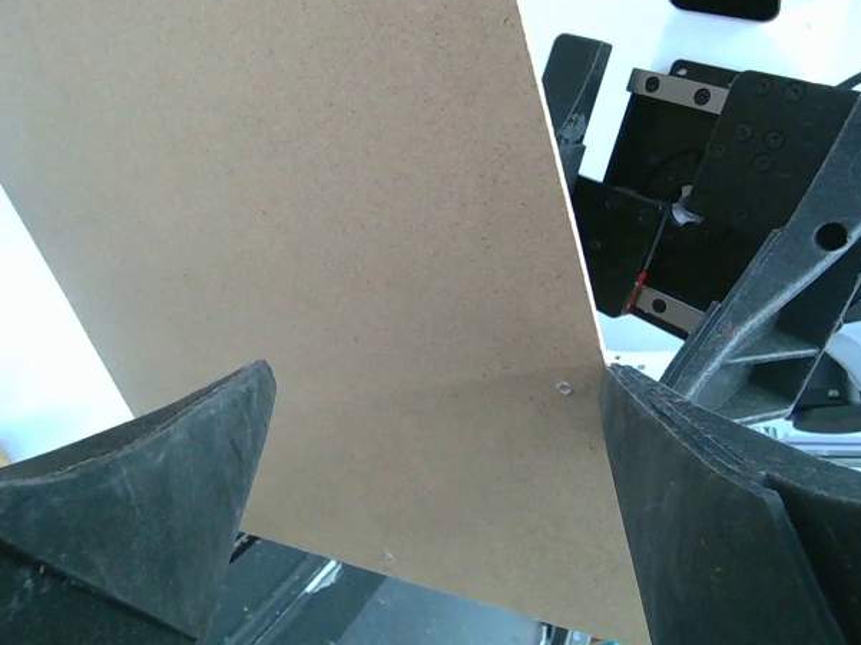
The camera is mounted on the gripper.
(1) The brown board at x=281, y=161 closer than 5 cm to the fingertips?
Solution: no
